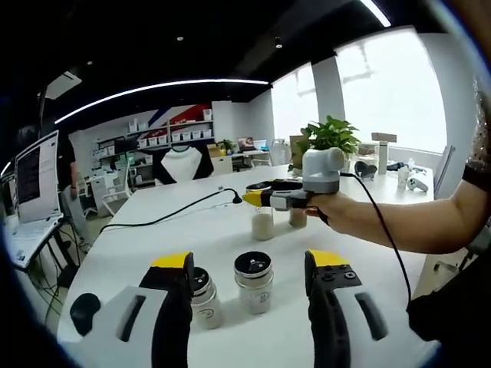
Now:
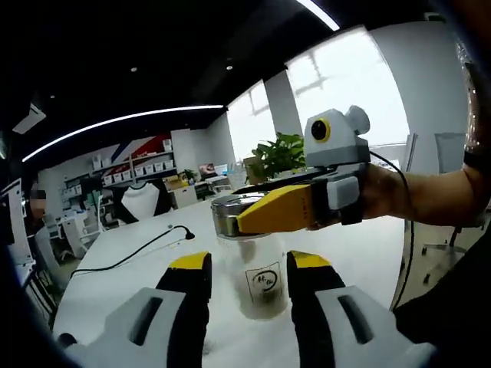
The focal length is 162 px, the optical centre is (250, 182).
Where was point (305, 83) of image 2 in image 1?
[353, 73]
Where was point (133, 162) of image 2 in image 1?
[171, 128]
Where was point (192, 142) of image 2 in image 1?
[233, 115]
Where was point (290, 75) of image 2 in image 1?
[339, 62]
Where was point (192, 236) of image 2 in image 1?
[240, 201]
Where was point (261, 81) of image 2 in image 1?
[308, 64]
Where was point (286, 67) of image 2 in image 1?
[335, 54]
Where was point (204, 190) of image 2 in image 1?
[239, 163]
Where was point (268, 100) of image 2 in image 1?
[315, 84]
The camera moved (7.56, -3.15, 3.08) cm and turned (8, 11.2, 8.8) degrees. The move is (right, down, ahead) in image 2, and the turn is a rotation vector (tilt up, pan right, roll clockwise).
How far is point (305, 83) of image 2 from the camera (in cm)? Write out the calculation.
Same point in image 1: (353, 73)
Lens distortion: too large to triangulate
Depth ≈ 224.1 cm
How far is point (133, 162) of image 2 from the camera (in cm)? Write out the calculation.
Same point in image 1: (171, 128)
Lens distortion: too large to triangulate
Depth ≈ 403.2 cm
